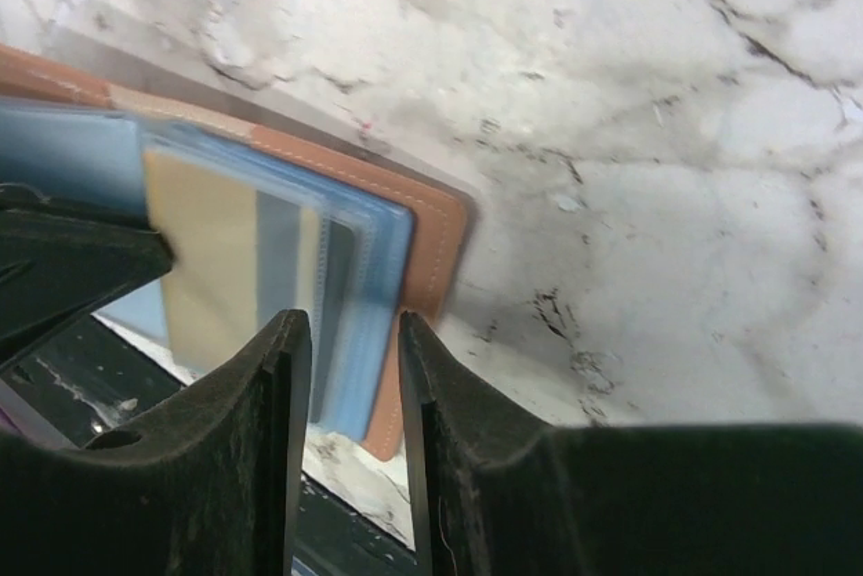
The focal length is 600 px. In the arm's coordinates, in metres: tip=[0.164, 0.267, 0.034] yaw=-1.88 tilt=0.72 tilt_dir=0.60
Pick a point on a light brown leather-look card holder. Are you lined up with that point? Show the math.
Light brown leather-look card holder: pixel (2, 71)
Spot straight below the gripper: (379, 303)
Error right in the image ~ -0.108 m
Error up in the image ~ 0.055 m
Image right, in the arm's axes = (cos(yaw), sin(yaw)) = (cos(-1.88), sin(-1.88)) = (-0.304, -0.953)
Image up, in the arm's axes = (-sin(yaw), cos(yaw)) = (0.953, -0.304)
Move = error right * image right + error up * image up = -0.108 * (-0.304, -0.953) + 0.055 * (0.953, -0.304) = (0.085, 0.086) m
Goal = tip + move = (0.164, 0.267) + (0.085, 0.086) = (0.249, 0.353) m
Length of the move = sqrt(0.085**2 + 0.086**2) = 0.121 m
Lined up (within 0.02 m)? 0.121 >= 0.02, so no
